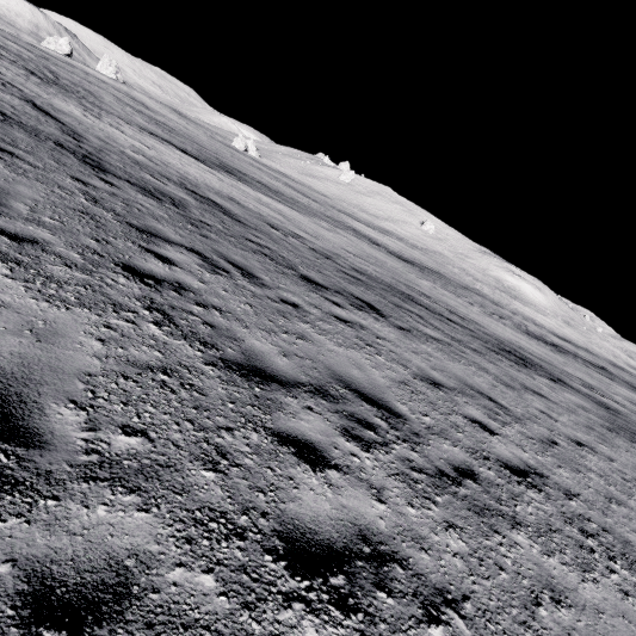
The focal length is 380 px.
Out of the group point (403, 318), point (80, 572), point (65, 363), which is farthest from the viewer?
point (403, 318)

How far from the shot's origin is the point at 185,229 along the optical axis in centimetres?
835

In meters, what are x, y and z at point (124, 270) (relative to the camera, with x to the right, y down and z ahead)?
(-2.47, -0.60, 4.90)

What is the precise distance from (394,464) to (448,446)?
1382 mm

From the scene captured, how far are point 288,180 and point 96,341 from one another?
6703cm

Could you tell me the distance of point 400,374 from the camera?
663cm

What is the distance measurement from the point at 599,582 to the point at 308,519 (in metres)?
3.38

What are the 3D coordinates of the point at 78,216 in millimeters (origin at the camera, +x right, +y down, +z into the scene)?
(-3609, -1513, 5802)

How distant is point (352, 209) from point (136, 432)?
7633 cm

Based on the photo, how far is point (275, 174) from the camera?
63003 millimetres

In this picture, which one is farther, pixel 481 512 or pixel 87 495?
pixel 481 512

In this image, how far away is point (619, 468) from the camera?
8.06m

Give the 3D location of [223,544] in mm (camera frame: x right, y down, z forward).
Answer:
(-545, 1316, 2143)

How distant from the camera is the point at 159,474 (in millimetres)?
2361

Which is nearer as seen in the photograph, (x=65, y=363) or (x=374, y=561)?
(x=374, y=561)

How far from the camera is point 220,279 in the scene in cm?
647

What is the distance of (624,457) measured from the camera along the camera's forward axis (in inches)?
359

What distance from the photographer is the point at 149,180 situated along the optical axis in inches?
445

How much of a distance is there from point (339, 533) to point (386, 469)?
1.20 meters

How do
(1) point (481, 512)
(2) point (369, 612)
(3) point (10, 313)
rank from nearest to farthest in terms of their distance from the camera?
(2) point (369, 612) < (3) point (10, 313) < (1) point (481, 512)

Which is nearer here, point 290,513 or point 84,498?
point 84,498

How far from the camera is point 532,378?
1269 cm

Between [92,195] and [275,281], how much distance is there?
3.73 meters
